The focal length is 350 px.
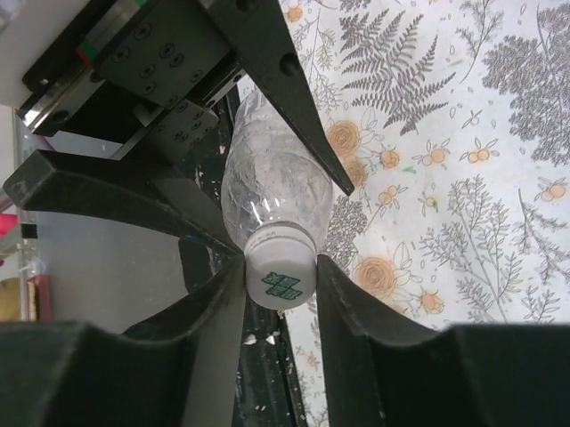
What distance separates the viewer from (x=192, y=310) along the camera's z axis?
0.086 metres

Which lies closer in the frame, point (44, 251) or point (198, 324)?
point (198, 324)

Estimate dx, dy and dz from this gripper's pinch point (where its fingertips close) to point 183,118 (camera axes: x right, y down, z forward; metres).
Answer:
(-0.048, -0.067, 0.020)

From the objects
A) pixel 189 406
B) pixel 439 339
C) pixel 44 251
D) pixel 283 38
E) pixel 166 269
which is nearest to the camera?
pixel 439 339

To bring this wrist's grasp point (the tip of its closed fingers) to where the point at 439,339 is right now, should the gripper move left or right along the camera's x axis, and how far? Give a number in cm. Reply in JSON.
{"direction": "right", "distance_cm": 1.9}

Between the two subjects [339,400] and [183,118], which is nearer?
[339,400]

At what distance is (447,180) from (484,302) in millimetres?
110

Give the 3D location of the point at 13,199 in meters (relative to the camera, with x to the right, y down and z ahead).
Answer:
(-0.090, -0.006, 0.114)

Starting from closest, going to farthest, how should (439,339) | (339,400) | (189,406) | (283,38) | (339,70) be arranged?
(439,339) < (189,406) < (339,400) < (283,38) < (339,70)

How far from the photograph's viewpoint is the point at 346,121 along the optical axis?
0.369 m

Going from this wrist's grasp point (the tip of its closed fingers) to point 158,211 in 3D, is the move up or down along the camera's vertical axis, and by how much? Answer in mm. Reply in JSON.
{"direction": "up", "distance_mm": 22}

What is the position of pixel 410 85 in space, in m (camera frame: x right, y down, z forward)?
(0.121, -0.128, 0.338)

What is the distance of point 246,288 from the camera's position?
0.139 metres

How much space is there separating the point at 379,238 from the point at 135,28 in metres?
0.283

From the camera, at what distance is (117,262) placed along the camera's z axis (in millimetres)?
547

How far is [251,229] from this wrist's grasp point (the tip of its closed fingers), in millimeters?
22

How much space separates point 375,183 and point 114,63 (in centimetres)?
27.7

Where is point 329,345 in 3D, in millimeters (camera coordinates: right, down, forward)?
(13, 38, 104)

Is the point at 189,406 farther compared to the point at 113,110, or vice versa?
the point at 113,110

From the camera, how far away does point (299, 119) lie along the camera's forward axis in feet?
0.488

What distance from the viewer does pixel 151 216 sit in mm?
154

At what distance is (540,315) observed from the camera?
0.270 m

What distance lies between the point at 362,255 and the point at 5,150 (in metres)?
0.840

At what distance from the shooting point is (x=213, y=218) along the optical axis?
186 millimetres

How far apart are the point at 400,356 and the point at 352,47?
0.389 metres

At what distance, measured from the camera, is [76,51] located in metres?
0.111

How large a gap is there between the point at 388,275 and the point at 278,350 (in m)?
0.155
